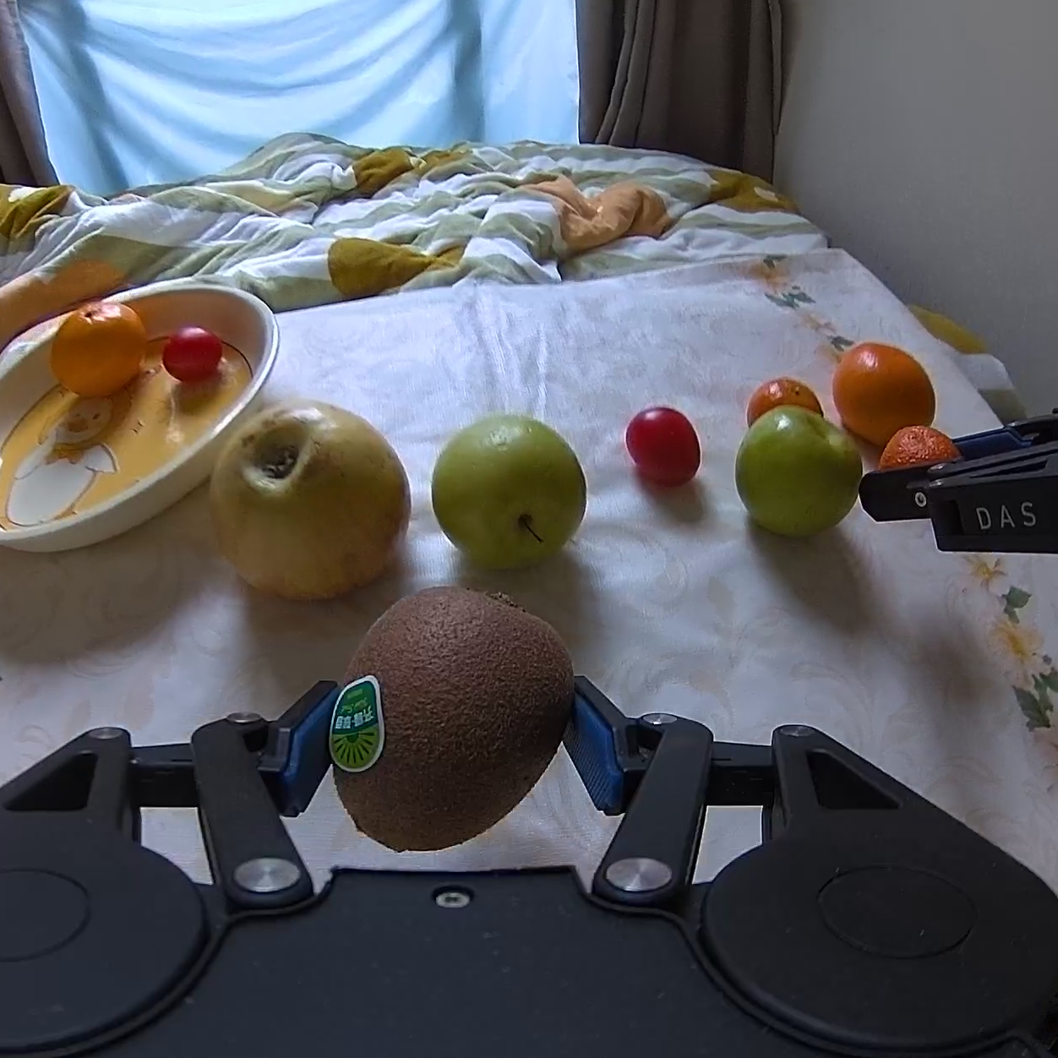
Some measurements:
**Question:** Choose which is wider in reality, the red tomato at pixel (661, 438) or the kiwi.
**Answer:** the kiwi

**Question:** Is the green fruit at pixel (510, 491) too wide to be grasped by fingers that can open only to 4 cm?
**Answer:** yes

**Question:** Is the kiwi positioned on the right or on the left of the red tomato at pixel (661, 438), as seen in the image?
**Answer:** left

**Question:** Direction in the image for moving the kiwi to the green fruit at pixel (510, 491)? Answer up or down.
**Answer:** up

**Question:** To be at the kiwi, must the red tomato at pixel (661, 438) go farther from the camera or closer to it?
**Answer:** closer

